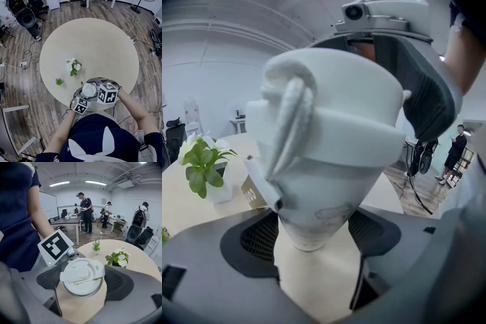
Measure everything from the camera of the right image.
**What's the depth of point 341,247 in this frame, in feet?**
0.4 feet

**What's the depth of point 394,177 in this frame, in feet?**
6.5 feet

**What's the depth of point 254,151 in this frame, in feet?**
1.1 feet

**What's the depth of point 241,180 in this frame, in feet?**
0.6 feet

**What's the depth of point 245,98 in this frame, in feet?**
5.1 feet

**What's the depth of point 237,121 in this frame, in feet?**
4.4 feet

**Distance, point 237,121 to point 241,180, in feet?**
6.7 feet

